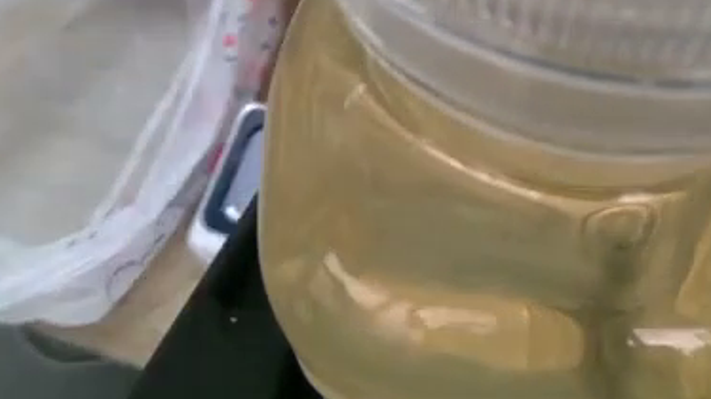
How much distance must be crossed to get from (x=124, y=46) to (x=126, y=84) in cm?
3.7

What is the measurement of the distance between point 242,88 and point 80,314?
192 mm

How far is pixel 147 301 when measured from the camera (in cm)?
47.6

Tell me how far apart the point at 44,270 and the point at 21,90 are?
19.4 cm

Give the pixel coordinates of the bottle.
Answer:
(565, 265)

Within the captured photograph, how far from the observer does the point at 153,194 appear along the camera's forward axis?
1.466 ft

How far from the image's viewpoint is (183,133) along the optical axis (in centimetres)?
44.9

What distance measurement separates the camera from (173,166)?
1.469 feet

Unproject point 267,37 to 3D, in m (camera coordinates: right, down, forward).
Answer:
(-0.069, -0.130, 0.502)

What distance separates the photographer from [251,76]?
19.10 inches

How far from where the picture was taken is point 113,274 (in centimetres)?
45.5

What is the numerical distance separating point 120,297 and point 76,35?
236mm

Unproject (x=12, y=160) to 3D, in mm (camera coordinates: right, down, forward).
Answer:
(-267, -32, 531)

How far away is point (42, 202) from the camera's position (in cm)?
51.7

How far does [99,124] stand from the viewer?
0.534 meters
